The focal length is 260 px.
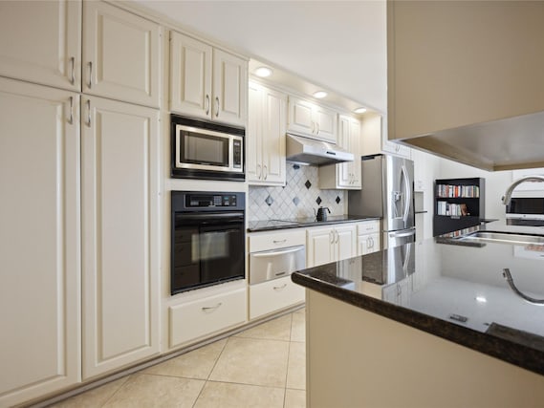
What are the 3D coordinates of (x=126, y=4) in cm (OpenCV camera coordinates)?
(-87, -120, 158)

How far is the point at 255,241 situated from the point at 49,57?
1690 millimetres

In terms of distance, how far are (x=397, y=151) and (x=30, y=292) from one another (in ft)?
13.5

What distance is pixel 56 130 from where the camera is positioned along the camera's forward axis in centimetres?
136

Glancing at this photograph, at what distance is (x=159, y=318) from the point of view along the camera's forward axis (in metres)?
1.71

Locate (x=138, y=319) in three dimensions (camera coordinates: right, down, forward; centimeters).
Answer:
(-83, 72, 162)

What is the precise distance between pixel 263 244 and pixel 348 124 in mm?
2143

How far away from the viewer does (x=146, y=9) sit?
1641mm

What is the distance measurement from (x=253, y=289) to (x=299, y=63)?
2.06 m

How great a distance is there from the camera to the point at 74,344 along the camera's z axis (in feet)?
4.65

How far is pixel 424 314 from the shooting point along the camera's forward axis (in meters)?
0.49

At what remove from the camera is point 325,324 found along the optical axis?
744 mm

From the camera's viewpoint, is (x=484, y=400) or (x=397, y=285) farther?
(x=397, y=285)

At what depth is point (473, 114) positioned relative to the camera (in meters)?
0.51

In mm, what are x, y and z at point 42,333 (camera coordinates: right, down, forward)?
(-1163, 660, 1336)

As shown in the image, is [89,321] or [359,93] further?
[359,93]

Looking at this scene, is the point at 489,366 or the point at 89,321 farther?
the point at 89,321

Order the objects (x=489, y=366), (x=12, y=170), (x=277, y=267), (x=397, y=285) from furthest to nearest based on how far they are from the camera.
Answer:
1. (x=277, y=267)
2. (x=12, y=170)
3. (x=397, y=285)
4. (x=489, y=366)

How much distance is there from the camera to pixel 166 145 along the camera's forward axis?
69.2 inches

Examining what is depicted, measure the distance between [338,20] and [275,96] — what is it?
984 mm

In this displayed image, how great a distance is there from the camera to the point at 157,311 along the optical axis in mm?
1696

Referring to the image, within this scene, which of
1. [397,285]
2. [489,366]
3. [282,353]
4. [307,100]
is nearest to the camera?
[489,366]

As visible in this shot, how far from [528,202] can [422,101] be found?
18.2ft
